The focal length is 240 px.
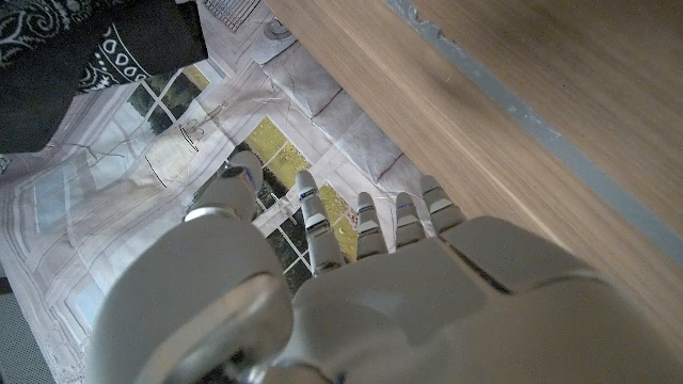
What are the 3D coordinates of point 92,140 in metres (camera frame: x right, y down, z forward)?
(-0.669, -0.146, 0.651)

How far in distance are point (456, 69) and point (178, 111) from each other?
2.084 ft

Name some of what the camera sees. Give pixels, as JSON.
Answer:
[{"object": "bandana", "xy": [74, 53]}]

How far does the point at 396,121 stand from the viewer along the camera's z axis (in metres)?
0.385

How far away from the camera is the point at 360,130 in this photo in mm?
483

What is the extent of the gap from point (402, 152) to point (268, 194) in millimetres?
279

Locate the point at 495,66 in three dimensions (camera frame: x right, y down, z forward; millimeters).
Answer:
(119, -90, 177)

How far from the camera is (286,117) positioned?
1.689ft

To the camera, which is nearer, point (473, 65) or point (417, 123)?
point (473, 65)

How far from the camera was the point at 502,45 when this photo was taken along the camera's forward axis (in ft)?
0.532

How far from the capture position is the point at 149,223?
49.4 cm

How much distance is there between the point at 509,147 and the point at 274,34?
1.833 ft

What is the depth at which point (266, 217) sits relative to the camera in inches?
18.41

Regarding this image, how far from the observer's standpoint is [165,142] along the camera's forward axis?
1.841ft

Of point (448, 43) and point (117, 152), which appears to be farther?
point (117, 152)

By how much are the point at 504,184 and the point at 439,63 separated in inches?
5.60

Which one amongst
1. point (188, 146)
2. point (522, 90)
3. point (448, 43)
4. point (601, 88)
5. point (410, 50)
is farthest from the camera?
point (188, 146)

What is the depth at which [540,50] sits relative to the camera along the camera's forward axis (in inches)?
5.71
